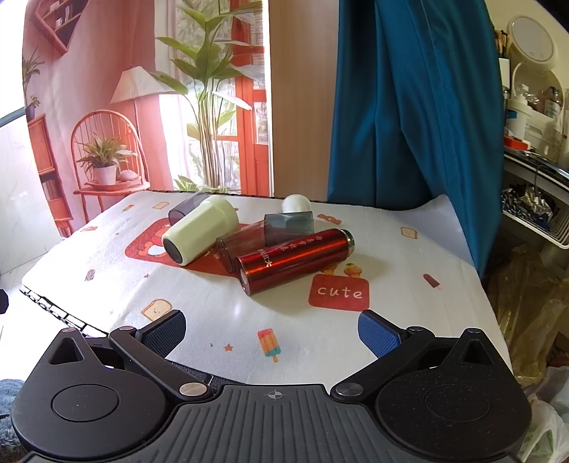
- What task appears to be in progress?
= The gripper appears to be approaching a group of objects on the table, possibly to pick one up.
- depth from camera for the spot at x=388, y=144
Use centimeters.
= 50.1
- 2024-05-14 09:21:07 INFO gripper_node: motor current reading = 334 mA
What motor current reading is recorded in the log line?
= 334 mA
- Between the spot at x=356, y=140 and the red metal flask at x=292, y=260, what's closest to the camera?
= red metal flask at x=292, y=260
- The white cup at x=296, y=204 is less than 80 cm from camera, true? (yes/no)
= Yes
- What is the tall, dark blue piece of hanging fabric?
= A curtain
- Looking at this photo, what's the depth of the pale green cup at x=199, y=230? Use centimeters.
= 44.8
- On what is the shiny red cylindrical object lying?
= On the white patterned table surface
